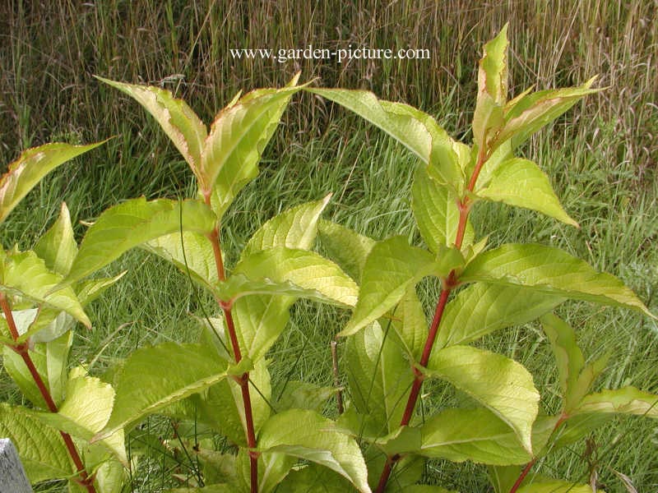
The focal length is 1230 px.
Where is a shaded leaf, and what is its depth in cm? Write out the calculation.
Position in the image: (164, 380)
Edge pixels: (94, 438), (247, 359)
Apparent span = sqrt((247 - 94)^2 + (438 - 359)^2) = 172 px
True span: about 9.5 cm
Depth = focal length * true span / apparent span = 1230 * 9.5 / 172 = 67.9 cm
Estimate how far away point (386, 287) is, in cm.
67.3
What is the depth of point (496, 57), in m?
0.70
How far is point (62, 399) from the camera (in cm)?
77.6
